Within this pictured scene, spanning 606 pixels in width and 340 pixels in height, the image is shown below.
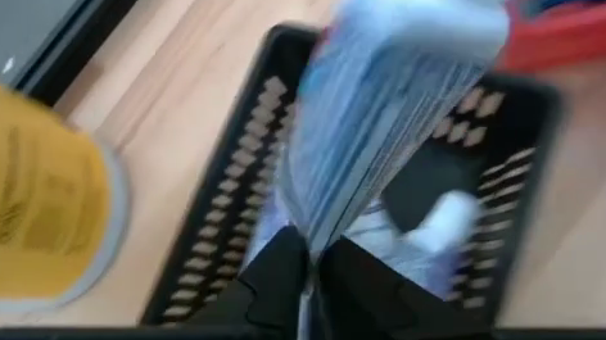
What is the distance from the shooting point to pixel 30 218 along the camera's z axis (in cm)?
16.2

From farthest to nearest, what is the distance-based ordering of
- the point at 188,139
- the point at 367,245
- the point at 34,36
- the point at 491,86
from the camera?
the point at 34,36 → the point at 188,139 → the point at 367,245 → the point at 491,86

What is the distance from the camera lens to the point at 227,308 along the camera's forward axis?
0.064 metres

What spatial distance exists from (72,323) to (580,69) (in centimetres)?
28.4

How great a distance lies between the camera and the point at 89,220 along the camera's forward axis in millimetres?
195

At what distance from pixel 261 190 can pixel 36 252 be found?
0.332 feet

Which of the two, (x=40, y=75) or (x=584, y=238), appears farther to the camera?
(x=40, y=75)

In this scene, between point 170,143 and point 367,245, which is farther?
point 170,143

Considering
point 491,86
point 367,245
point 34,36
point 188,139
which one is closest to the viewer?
point 491,86

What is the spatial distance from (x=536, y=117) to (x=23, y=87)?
273 mm

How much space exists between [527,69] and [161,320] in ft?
0.637

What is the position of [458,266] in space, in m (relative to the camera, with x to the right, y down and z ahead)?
(0.059, 0.037, 0.163)

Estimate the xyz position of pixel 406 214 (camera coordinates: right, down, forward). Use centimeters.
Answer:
(4.7, 2.1, 19.4)

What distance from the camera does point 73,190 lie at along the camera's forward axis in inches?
7.27

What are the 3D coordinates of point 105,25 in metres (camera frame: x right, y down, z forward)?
(-0.128, -0.094, 0.261)

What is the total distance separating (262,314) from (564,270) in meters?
0.162

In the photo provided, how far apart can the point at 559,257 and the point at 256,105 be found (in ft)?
0.462

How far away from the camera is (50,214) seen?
17.1 centimetres

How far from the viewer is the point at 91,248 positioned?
0.653 feet

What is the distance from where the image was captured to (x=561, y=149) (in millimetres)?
190

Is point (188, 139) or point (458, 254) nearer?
point (458, 254)

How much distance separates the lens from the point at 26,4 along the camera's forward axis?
0.279 meters

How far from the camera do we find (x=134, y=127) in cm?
24.2
